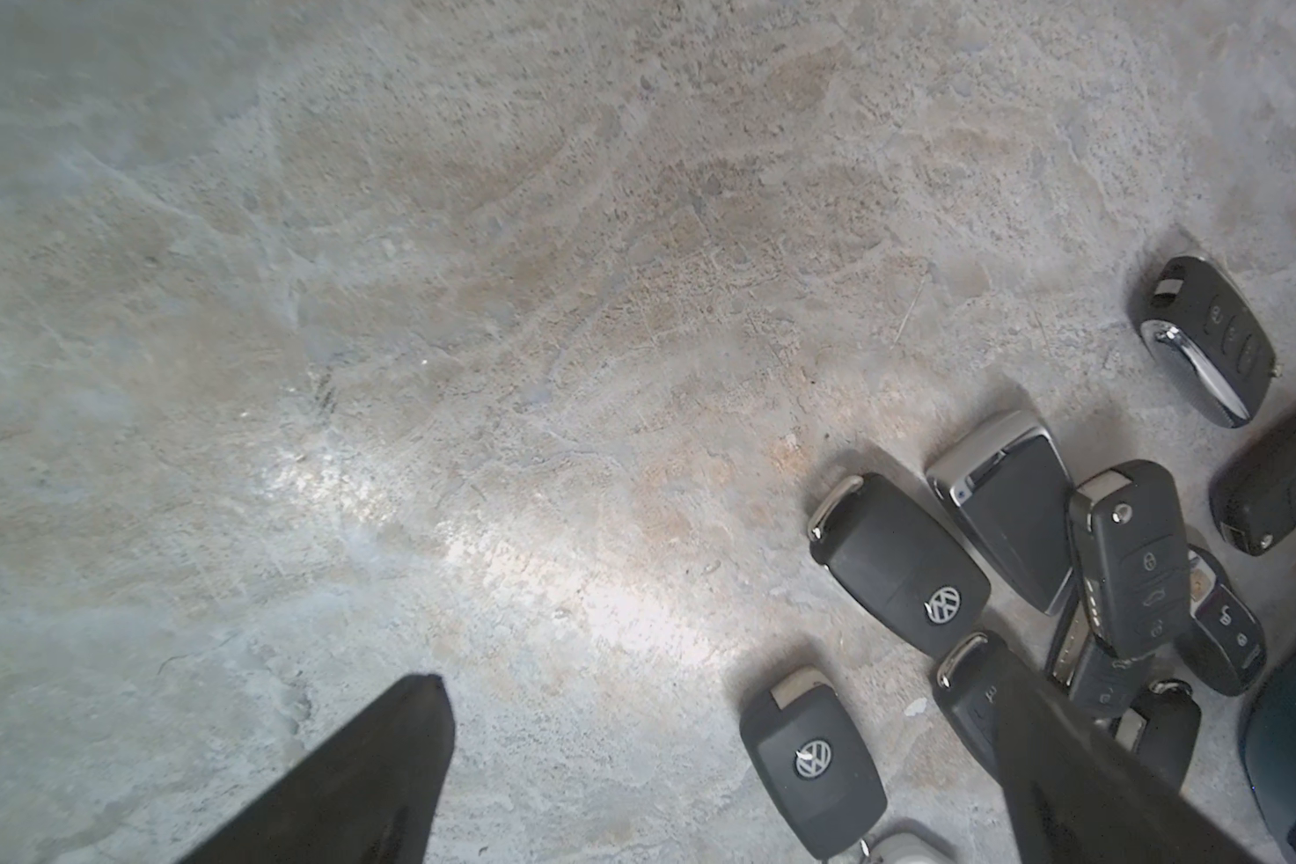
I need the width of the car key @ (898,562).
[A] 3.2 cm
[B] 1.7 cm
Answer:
[A]
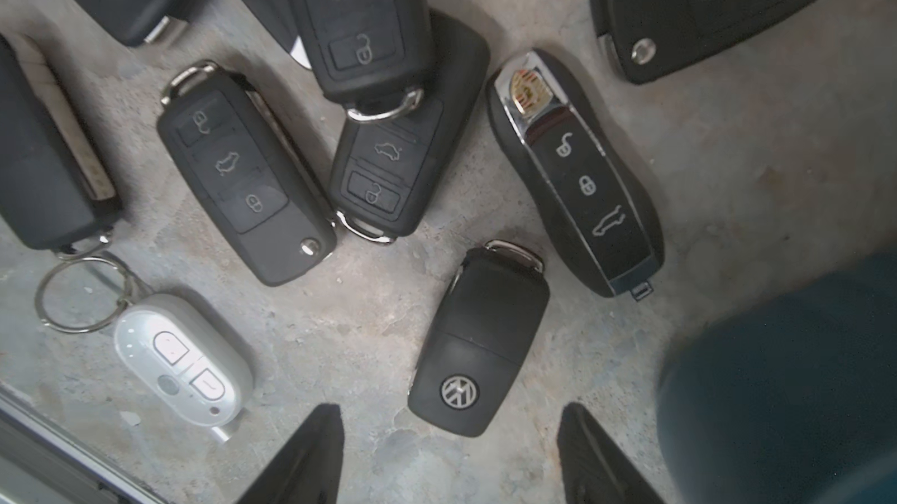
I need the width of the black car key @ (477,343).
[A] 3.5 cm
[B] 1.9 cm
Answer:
[A]
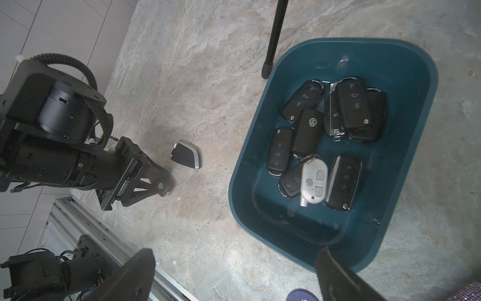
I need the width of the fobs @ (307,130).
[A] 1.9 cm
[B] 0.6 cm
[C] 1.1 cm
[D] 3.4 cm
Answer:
[D]
